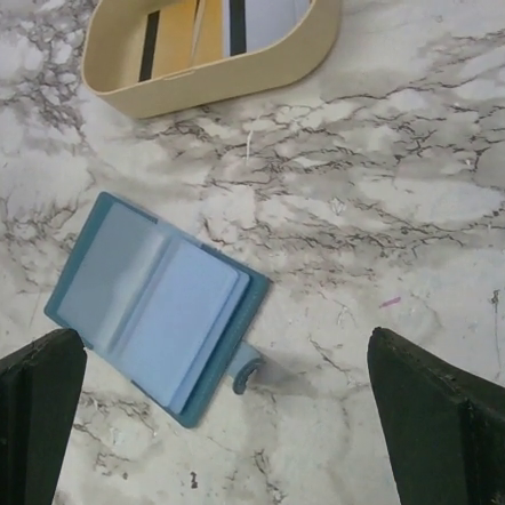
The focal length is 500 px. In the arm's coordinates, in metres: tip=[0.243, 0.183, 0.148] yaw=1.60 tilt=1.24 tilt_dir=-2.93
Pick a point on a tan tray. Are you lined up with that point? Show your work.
Tan tray: pixel (239, 74)
Going straight down, the gripper lands at: (355, 382)
Offset right in the picture ≈ -0.048 m
Offset up in the picture ≈ 0.190 m
Picture right, in the arm's axes = (cos(yaw), sin(yaw)) = (cos(1.60), sin(1.60)) = (-0.029, 1.000)
Picture up, in the arm's axes = (-sin(yaw), cos(yaw)) = (-1.000, -0.029)
Move = offset right × picture right + offset up × picture up = -0.048 × (-0.029, 1.000) + 0.190 × (-1.000, -0.029) = (-0.189, -0.054) m
Goal = tip + move = (0.243, 0.183) + (-0.189, -0.054) = (0.054, 0.129) m
Distance to move = √((-0.189)² + (-0.054)²) = 0.197 m
Lined up (within 0.02 m)? 0.197 ≥ 0.02, so no
